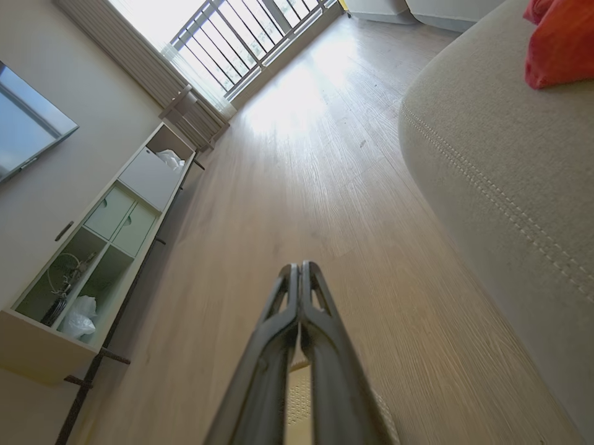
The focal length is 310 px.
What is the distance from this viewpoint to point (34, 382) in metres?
1.25

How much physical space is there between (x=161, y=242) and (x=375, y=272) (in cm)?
179.2

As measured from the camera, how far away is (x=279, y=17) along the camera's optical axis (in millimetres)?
3112

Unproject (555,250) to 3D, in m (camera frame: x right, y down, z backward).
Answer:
(0.165, 0.018, -0.192)

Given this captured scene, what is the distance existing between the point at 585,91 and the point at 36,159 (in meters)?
2.35

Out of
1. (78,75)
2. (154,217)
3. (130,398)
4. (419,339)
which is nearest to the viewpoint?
(419,339)

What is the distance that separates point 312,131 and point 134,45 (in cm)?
248.9

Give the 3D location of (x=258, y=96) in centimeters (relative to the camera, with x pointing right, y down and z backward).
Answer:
(-40.2, -131.5, -317.1)

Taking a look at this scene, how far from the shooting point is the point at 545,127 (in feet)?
0.73

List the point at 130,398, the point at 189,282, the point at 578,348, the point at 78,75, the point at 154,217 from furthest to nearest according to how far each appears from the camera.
the point at 78,75, the point at 154,217, the point at 189,282, the point at 130,398, the point at 578,348

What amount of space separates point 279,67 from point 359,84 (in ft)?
6.71

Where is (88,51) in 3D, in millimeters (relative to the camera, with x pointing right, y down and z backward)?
(-1947, -1597, -2782)

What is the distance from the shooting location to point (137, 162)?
1.94 meters

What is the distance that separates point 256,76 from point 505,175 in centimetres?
348.4

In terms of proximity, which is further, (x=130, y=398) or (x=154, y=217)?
(x=154, y=217)

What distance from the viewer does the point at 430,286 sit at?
603 millimetres

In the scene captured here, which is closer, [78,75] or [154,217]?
[154,217]

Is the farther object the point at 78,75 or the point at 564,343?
the point at 78,75

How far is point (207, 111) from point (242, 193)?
1847mm

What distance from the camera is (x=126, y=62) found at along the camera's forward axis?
2.98 meters

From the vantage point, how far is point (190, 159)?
8.208 ft

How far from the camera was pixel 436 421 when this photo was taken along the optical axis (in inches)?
18.05

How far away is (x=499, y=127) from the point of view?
25.8 cm
